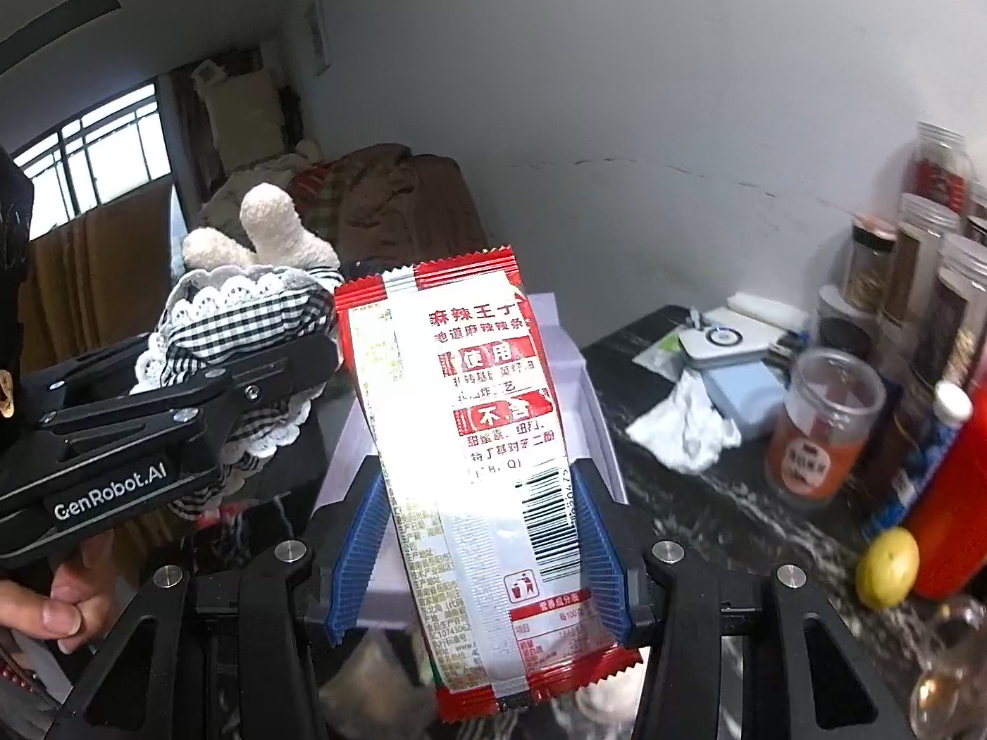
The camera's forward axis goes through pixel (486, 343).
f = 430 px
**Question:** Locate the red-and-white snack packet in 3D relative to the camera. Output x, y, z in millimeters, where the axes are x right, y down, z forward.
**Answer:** [0, 24, 112]

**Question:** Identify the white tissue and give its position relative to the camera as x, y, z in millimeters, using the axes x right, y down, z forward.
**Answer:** [194, 72, 374]

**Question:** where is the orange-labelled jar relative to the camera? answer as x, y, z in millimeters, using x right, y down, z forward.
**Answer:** [246, 55, 240]

